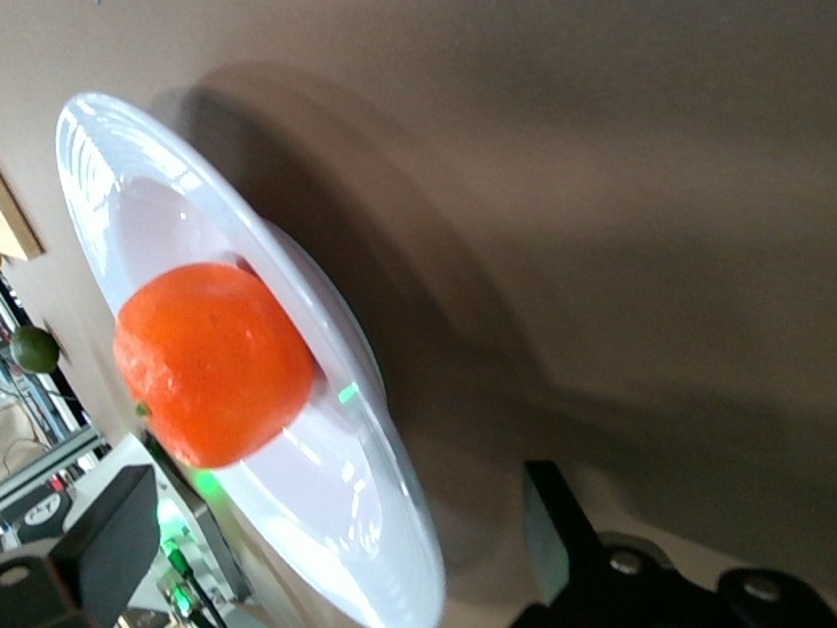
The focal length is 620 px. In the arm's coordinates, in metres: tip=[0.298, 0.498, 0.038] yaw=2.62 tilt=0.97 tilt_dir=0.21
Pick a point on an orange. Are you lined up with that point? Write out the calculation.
Orange: pixel (216, 367)
Spot straight below the gripper: (444, 387)
Offset right in the image ≈ -0.056 m
Offset up in the image ≈ -0.003 m
Image right, in the arm's axes = (cos(yaw), sin(yaw)) = (cos(2.62), sin(2.62)) = (-0.867, 0.498)
Image up, in the arm's axes = (-sin(yaw), cos(yaw)) = (-0.498, -0.867)
Move = offset right * image right + offset up * image up = -0.056 * (-0.867, 0.498) + (-0.003) * (-0.498, -0.867) = (0.050, -0.025) m
New position = tip + move = (0.298, 0.498) + (0.050, -0.025) = (0.348, 0.473) m
Length of the move = sqrt(0.050^2 + (-0.025)^2) = 0.056 m
Lined up (within 0.02 m)? 0.056 >= 0.02, so no
